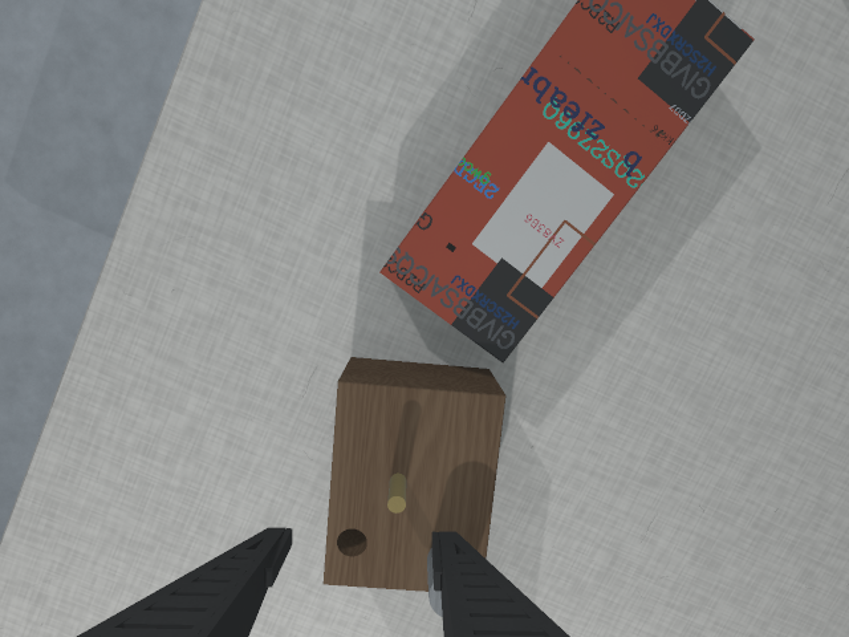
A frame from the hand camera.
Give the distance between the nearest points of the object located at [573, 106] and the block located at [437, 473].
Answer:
0.013 m
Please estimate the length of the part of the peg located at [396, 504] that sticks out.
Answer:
0.023 m
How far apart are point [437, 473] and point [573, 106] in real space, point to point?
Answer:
0.189 m
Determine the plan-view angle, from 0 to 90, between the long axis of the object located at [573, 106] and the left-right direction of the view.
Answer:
53 deg
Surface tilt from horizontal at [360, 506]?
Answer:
0 deg
